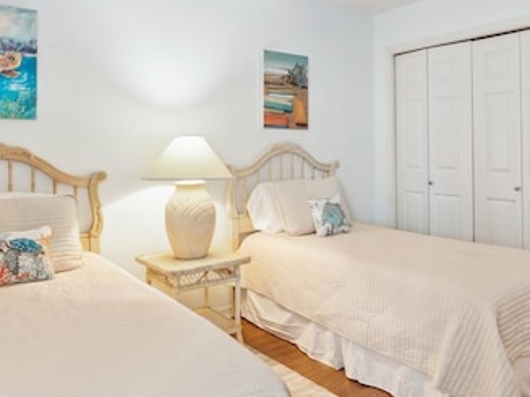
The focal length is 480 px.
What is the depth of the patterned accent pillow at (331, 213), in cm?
339.6
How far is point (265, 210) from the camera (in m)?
3.44
